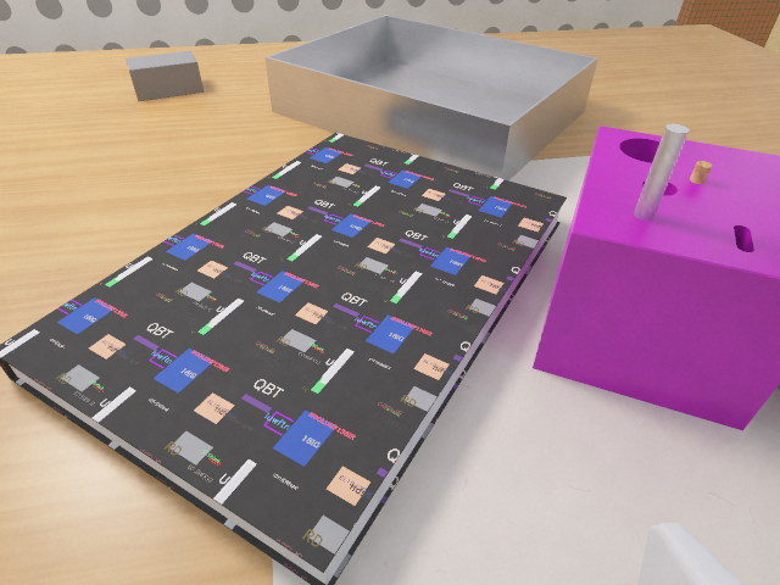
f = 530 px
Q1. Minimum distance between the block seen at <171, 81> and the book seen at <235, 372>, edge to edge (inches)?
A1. 6.3

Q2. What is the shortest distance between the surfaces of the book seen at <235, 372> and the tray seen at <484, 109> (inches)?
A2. 0.7

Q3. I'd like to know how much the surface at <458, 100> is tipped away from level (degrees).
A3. 0

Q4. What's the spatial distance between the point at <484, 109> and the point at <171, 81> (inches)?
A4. 9.7

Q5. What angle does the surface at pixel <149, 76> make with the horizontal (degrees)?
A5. 90

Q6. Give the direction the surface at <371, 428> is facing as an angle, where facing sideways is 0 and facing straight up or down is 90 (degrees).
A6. 90

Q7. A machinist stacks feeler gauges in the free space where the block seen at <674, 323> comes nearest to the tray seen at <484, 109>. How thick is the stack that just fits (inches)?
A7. 2.5

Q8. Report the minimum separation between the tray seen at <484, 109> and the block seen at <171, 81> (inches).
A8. 2.9

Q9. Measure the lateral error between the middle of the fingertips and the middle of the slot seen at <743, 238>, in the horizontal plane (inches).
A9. 6.4

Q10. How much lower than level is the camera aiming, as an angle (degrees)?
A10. 41

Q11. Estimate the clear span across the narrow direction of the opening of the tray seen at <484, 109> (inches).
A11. 5.6

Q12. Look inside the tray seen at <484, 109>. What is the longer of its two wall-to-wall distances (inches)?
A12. 7.4

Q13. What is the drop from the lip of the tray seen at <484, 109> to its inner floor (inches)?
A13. 1.5

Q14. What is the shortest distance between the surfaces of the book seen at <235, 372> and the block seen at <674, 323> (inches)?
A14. 0.3

